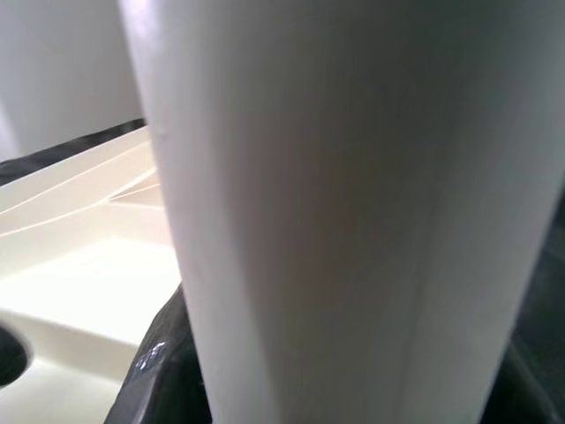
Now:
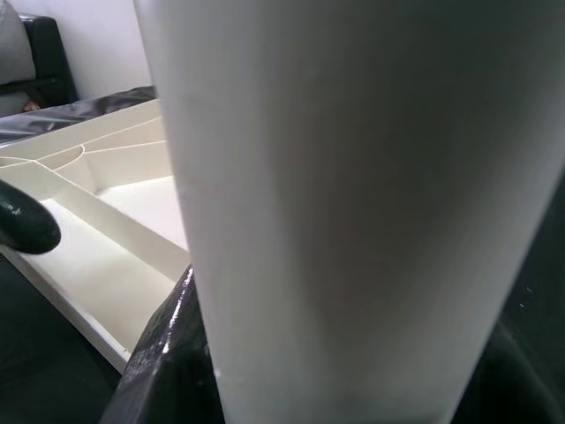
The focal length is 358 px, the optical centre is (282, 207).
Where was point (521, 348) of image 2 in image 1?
on the gripper
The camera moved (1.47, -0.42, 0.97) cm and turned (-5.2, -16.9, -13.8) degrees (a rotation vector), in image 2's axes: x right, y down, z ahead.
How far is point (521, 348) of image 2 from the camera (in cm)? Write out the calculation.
Same point in image 1: it moves with the camera, so can't triangulate
Depth ~ 6.2 cm
